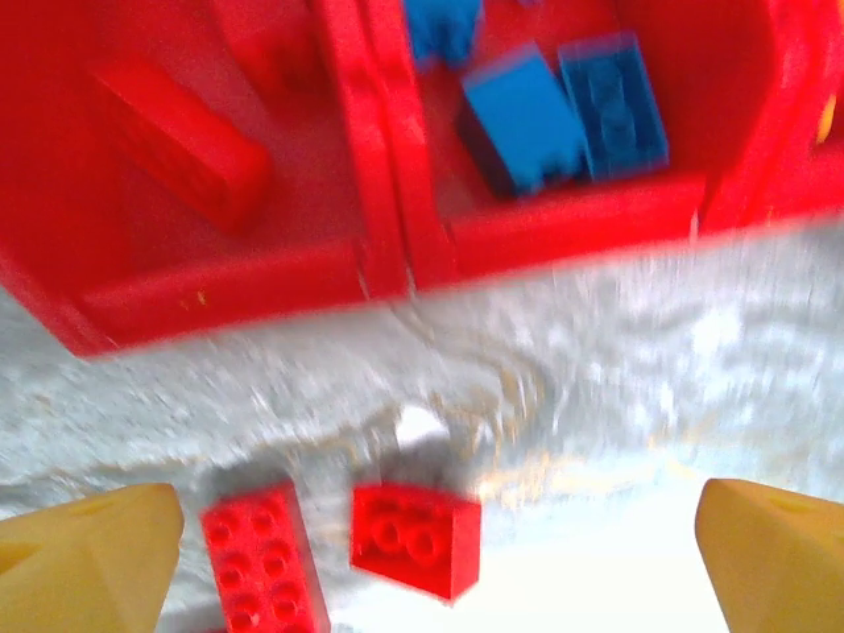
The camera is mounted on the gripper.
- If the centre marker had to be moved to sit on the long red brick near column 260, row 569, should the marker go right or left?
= left
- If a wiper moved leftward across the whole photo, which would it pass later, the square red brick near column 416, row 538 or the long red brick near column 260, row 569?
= the long red brick
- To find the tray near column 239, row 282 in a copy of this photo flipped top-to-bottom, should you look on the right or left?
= left
